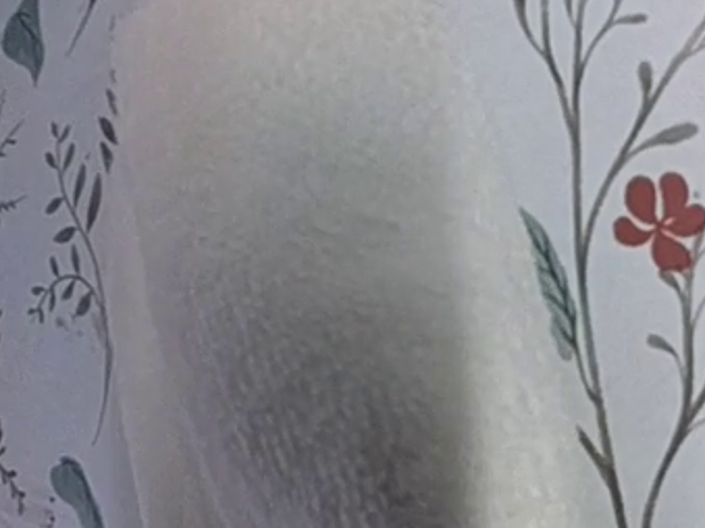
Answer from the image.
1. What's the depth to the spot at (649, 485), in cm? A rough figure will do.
10 cm
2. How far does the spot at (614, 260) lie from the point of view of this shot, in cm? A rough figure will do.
11 cm
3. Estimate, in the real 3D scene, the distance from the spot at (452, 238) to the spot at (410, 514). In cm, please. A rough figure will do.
3 cm
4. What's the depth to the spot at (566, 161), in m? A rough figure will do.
0.11 m
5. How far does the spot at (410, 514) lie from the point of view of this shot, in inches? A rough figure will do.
3 in
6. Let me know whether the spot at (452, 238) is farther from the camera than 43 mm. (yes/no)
yes
